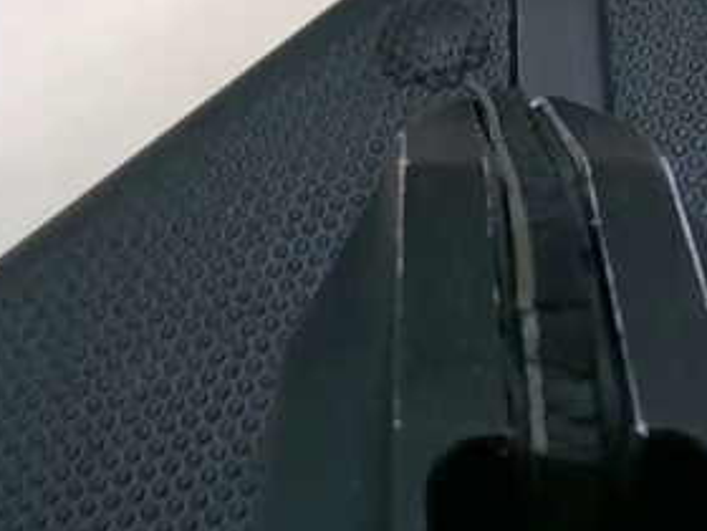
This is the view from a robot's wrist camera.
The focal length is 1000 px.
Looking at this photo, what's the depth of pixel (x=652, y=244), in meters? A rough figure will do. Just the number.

0.07

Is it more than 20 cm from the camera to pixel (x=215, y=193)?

no

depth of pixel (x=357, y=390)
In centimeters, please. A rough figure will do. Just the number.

6

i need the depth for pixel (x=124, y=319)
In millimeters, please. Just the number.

100

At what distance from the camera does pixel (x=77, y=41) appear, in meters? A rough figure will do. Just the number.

0.16

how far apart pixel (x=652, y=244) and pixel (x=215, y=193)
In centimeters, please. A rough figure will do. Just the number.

5

